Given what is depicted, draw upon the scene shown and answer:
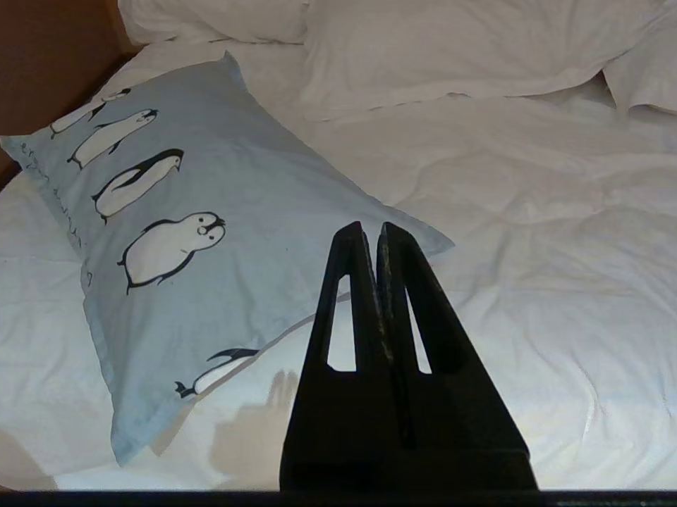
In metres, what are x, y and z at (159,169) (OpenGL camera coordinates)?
(-0.198, 0.093, -0.509)

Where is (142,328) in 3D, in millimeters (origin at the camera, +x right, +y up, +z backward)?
(-179, -69, -420)

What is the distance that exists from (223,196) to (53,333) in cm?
27.4

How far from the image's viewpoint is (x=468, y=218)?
66.8 cm

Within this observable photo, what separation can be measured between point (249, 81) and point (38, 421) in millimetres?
764

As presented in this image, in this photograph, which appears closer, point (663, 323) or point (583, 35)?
point (663, 323)

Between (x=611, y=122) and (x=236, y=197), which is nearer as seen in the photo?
(x=236, y=197)

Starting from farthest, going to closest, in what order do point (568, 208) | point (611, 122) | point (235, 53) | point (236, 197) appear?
point (235, 53) → point (611, 122) → point (568, 208) → point (236, 197)

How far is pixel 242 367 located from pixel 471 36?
2.581ft

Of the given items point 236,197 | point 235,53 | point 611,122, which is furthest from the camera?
point 235,53

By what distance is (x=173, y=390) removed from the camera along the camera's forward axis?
0.416 metres

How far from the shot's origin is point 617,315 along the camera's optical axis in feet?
1.772

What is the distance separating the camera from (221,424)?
486 millimetres

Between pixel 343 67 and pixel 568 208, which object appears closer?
pixel 568 208

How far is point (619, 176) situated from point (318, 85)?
581 millimetres

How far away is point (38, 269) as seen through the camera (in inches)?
23.49

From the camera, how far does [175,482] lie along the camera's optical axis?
0.515 metres

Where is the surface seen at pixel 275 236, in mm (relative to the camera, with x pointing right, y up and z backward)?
(-62, 16, -457)

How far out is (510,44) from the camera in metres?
0.914

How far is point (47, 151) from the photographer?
2.103ft

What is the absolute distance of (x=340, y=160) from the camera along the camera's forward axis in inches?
30.99

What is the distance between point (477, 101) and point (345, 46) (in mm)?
294

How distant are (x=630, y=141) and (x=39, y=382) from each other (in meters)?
0.992
